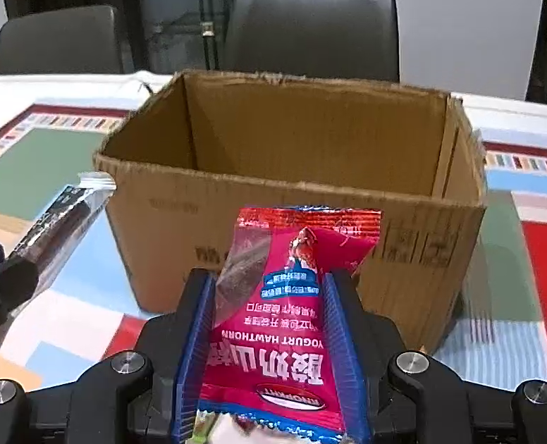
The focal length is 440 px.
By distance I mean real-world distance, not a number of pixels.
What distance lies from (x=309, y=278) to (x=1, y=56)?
1.082 metres

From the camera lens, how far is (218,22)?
1.510 metres

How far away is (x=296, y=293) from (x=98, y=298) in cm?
29.9

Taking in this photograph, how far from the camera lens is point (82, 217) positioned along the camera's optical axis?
0.168m

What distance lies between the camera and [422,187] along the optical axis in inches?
14.34

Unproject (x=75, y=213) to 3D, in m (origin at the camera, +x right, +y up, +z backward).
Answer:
(-0.081, 0.002, -0.166)

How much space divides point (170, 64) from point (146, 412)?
1804 mm

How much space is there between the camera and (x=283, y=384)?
0.111 m

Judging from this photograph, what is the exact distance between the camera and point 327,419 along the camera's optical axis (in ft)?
0.343

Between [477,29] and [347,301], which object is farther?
[477,29]

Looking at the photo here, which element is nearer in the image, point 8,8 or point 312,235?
point 312,235

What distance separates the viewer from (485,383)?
0.927ft

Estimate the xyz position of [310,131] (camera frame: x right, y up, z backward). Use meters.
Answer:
(0.031, 0.075, -0.358)

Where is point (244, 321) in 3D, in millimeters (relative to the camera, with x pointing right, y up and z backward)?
(-7, -26, -112)

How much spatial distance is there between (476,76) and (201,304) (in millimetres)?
1424

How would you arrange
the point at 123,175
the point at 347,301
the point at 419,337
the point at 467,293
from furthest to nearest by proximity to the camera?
1. the point at 467,293
2. the point at 419,337
3. the point at 123,175
4. the point at 347,301

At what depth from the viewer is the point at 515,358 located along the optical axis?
29.1cm

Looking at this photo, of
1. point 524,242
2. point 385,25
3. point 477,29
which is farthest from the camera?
point 477,29

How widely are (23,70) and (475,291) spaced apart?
1.000 metres

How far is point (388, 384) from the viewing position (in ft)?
0.262

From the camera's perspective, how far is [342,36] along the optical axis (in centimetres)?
83.9

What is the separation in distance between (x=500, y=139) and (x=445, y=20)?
2.768 ft

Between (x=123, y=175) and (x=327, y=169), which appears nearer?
(x=123, y=175)
